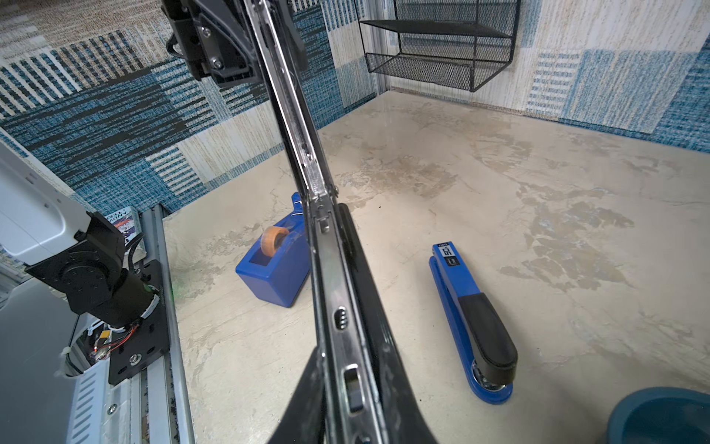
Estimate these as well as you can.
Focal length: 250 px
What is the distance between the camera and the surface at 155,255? 0.481 m
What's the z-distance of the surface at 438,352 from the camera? 0.257 m
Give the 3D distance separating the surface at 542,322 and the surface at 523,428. 0.095 m
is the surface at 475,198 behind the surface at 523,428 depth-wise yes
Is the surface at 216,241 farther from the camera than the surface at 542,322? yes
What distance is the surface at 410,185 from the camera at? 0.448 m
